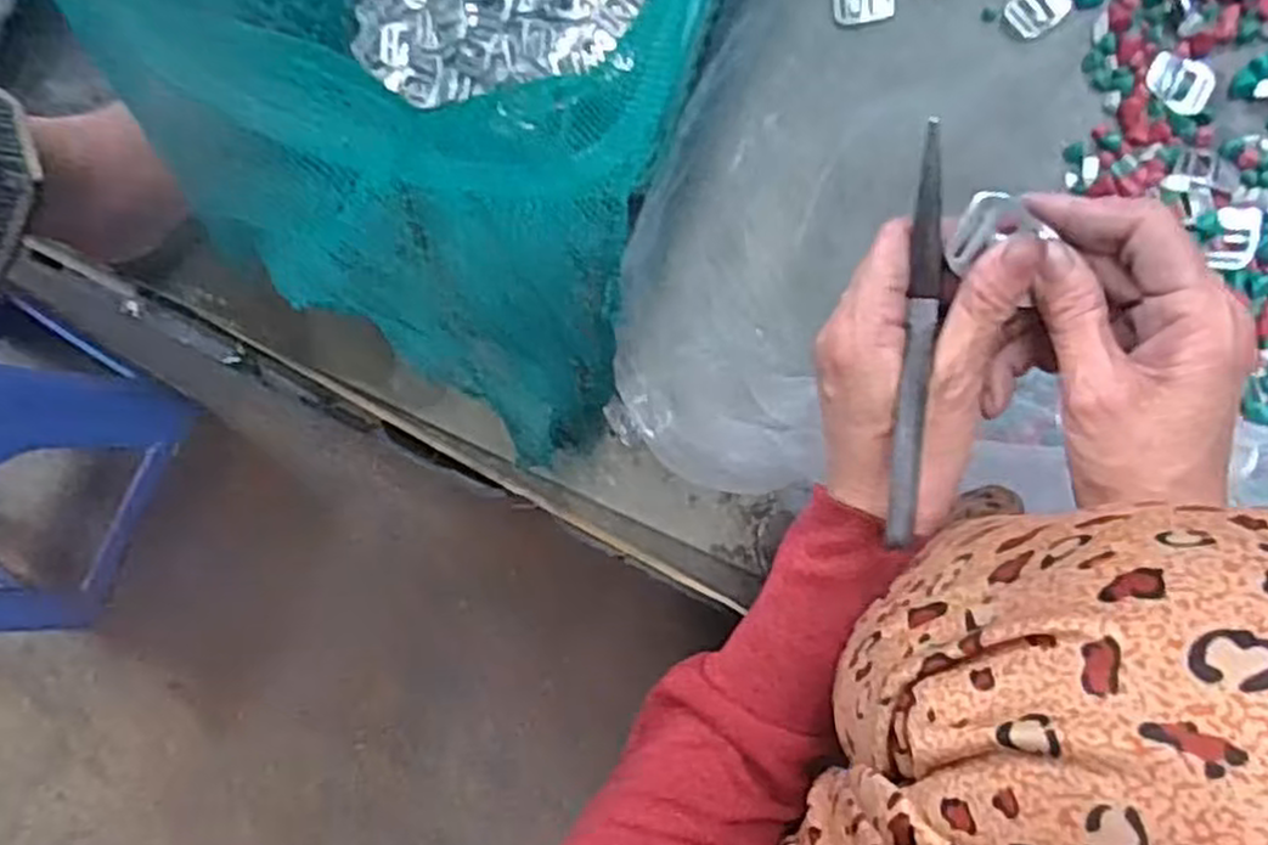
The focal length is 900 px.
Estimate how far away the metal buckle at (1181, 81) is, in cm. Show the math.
Opposite edges: (1146, 73), (1211, 96)
Actual size ≈ 4.3 cm
Apparent size = √((1211 − 1146)² + (96 − 73)²) = 69 px
Depth = focal length × actual size ÷ apparent size = 900 × 4.3 ÷ 69 = 56.1 cm
